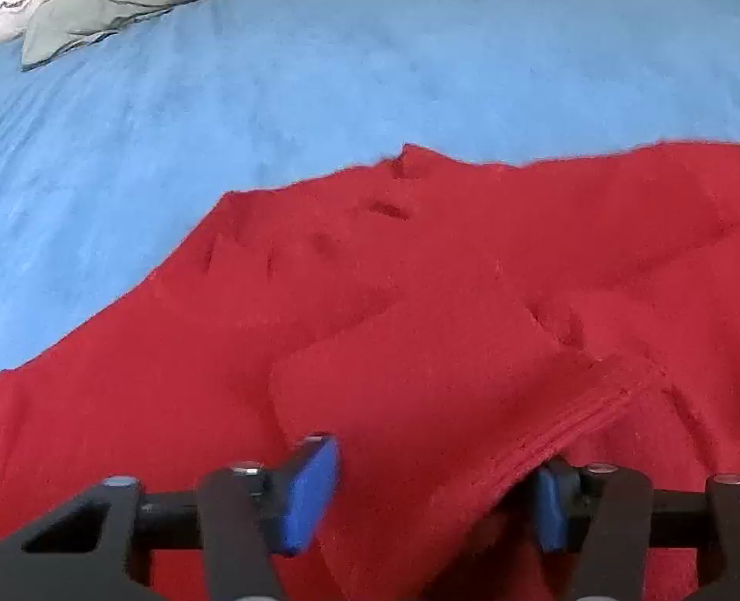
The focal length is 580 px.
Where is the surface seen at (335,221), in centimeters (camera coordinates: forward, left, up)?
(24.7, 1.5, 3.4)

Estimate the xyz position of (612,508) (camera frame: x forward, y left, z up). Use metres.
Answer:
(0.084, -0.039, -0.034)

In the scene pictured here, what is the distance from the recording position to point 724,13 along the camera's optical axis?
1.197 ft

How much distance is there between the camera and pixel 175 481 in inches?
6.42

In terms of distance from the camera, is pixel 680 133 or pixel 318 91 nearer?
pixel 680 133

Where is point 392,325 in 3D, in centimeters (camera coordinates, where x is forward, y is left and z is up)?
(17.5, -0.7, -0.8)

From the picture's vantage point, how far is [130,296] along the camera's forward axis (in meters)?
0.242

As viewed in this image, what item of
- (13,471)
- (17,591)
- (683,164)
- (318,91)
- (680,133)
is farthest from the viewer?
(318,91)

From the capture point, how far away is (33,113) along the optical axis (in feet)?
1.832

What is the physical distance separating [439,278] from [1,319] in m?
0.228

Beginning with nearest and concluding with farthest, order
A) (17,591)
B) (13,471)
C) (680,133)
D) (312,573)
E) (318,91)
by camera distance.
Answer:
(17,591), (312,573), (13,471), (680,133), (318,91)

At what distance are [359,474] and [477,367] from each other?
1.69 inches

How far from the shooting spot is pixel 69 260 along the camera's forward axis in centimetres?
28.6

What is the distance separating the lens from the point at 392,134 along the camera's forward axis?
0.307m

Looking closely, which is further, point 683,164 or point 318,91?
point 318,91

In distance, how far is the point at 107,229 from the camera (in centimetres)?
29.9

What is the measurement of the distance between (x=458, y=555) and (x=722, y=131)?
254mm

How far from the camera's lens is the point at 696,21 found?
0.361 metres

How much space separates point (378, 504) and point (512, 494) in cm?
3.3

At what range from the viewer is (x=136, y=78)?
21.04 inches

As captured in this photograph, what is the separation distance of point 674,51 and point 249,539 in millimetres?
392

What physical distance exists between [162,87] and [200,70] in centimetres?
3.9

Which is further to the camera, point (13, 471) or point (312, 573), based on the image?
point (13, 471)
